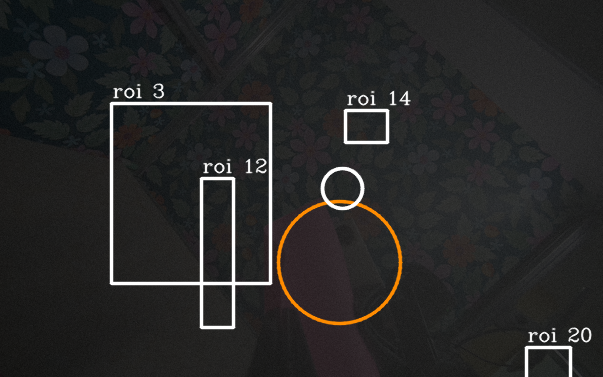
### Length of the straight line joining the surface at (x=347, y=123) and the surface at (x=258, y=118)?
Approximately 28.9 centimetres.

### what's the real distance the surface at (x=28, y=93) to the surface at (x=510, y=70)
Approximately 113.4 centimetres.

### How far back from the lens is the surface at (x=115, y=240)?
Approximately 44.1 centimetres.

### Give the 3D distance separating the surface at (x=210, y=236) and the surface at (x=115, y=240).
Approximately 31.5 centimetres.

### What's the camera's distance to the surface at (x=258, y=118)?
Approximately 74.6 centimetres.

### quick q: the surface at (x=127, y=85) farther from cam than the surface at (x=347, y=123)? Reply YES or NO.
NO.

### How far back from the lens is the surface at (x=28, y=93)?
Approximately 38.5 centimetres.

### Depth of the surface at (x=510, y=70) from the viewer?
Approximately 68.2 centimetres.

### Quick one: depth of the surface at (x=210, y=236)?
Approximately 74.2 centimetres.

